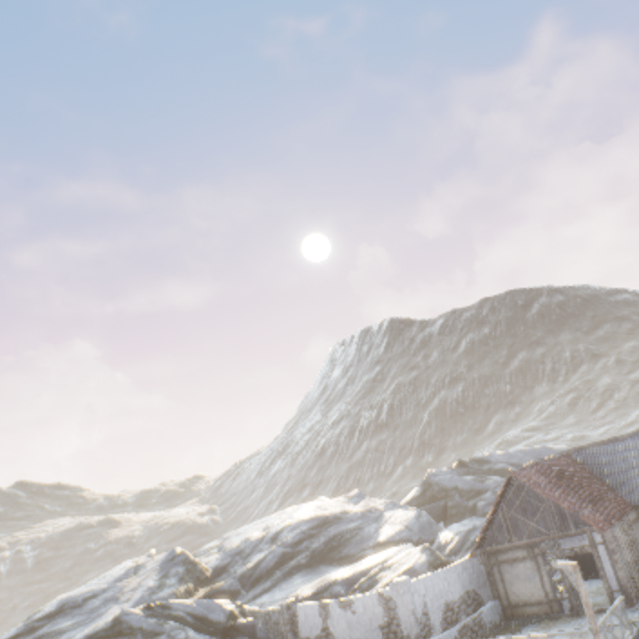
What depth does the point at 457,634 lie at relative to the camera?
23.0m

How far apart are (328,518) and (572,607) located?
19.4m

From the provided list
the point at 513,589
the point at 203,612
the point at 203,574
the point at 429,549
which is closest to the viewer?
the point at 513,589

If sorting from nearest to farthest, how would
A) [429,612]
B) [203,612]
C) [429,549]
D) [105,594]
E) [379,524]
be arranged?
1. [429,612]
2. [203,612]
3. [429,549]
4. [105,594]
5. [379,524]

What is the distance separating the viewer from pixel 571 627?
70.8ft

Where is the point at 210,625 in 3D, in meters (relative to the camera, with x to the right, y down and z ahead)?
(-4.51, 13.56, 27.66)

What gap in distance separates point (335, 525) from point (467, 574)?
15.2 metres

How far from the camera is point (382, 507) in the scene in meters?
41.5

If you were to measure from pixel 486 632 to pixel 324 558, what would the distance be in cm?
1443

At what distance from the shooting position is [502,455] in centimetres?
4612

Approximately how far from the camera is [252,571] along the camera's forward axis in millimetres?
36172

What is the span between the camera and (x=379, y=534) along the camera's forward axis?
1485 inches

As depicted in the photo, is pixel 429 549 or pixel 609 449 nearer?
pixel 609 449

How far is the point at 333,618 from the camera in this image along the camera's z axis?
2492 cm

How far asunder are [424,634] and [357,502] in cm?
2056

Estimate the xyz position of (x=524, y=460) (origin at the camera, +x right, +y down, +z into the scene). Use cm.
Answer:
(1646, 1121, 4484)

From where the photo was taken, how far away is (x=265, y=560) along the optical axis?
36682mm

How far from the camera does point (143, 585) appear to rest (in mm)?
32992

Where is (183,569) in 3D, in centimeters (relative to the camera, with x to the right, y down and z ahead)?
(-727, 1404, 3512)

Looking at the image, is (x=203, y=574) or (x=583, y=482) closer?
(x=583, y=482)

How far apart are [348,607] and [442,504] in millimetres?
21052

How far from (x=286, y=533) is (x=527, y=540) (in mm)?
19005

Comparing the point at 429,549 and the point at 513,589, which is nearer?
the point at 513,589
